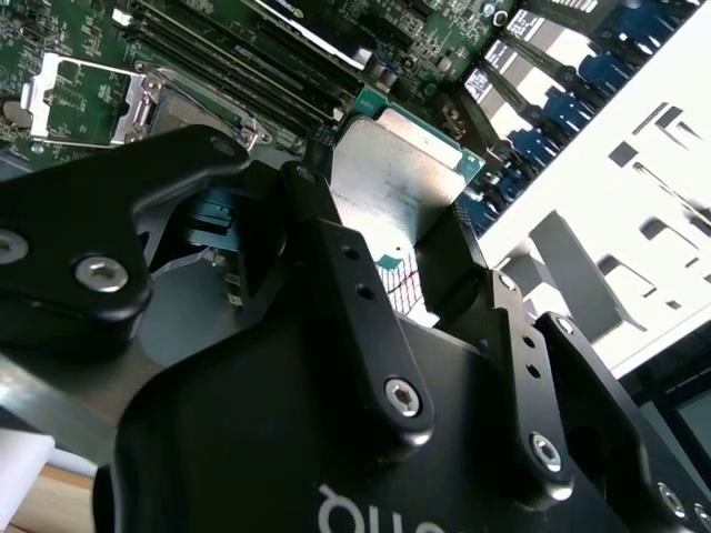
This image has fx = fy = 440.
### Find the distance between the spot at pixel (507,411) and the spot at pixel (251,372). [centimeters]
It comes to 4.7 cm.

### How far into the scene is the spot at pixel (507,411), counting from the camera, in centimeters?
Around 8.1 cm.

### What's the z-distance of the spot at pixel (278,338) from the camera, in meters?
It's 0.076 m away.

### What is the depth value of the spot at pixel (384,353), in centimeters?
Estimated at 7.3 cm.

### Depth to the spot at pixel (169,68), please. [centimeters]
The depth is 30.0 cm.

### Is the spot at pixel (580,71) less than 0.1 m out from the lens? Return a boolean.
False

